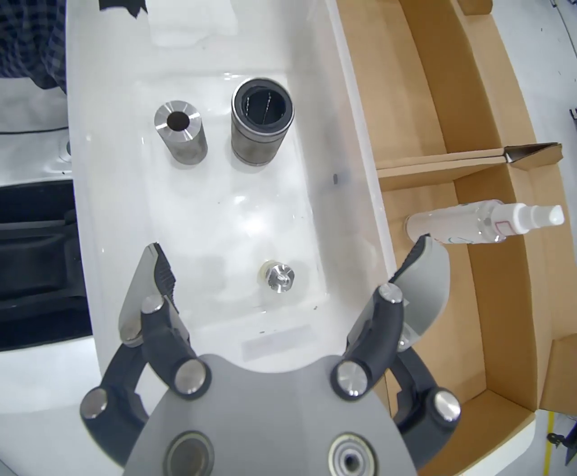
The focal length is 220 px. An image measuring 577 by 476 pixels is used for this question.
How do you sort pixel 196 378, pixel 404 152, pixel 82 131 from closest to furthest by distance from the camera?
pixel 196 378 < pixel 82 131 < pixel 404 152

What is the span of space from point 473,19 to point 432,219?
46.6 centimetres

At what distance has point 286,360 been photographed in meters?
0.231

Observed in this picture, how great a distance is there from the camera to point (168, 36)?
0.182 metres

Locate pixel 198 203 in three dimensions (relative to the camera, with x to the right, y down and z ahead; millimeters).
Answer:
(-87, -22, 223)

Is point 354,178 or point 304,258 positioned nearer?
point 354,178

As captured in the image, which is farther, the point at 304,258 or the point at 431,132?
the point at 431,132

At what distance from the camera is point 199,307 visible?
21.5cm

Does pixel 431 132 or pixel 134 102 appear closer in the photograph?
pixel 134 102

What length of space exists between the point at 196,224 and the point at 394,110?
0.292 metres

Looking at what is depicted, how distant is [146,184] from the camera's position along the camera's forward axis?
0.694 ft

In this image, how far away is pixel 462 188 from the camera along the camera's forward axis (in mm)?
284

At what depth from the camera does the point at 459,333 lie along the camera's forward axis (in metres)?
0.274

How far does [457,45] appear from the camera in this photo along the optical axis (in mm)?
252

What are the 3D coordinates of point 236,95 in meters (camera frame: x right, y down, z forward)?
(-0.036, -0.104, 0.170)

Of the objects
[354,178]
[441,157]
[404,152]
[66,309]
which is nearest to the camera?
[354,178]

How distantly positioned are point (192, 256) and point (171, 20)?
208 mm

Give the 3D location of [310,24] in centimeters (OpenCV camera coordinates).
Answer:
(2.6, -18.4, 18.9)

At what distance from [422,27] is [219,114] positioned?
32.3cm

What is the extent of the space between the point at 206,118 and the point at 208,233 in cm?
12.5

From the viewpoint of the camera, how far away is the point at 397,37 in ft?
0.973

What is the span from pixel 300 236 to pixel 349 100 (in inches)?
5.50

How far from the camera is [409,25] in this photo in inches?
11.90
